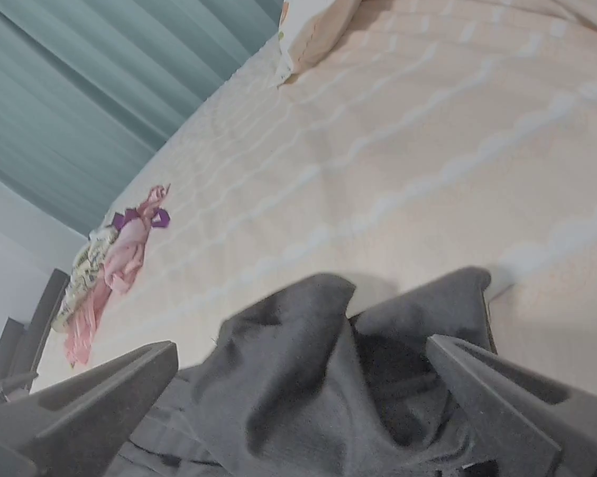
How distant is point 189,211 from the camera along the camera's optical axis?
0.452 meters

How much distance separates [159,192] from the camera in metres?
0.645

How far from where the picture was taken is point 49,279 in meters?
1.942

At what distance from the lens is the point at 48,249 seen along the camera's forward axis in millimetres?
2056

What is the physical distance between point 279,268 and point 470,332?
0.507 feet

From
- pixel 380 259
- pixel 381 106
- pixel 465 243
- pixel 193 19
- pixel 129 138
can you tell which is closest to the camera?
pixel 465 243

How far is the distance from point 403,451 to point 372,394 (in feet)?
0.089

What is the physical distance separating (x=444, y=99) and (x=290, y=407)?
244 millimetres

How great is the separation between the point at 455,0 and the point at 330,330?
0.388m

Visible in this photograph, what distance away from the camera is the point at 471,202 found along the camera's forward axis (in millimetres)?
147

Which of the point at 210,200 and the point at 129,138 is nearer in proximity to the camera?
the point at 210,200

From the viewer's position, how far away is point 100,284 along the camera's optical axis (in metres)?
0.569

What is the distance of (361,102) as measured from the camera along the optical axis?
0.268m

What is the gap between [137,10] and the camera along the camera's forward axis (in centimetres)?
97.3

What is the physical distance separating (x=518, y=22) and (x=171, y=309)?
0.491 meters

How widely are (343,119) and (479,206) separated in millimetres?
179

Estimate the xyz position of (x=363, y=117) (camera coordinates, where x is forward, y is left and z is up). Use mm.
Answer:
(254, -65, 120)

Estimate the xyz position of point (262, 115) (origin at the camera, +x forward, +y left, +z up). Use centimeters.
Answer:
(44.0, 6.2, 21.1)

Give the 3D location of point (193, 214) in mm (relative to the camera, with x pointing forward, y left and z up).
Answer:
(428, 171, 37)

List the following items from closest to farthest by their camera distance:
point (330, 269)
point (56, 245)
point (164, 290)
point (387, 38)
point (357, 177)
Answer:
point (330, 269)
point (357, 177)
point (387, 38)
point (164, 290)
point (56, 245)

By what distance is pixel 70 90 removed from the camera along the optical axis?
1.208 meters

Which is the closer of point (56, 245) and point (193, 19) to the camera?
point (193, 19)

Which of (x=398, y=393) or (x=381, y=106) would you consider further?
(x=381, y=106)
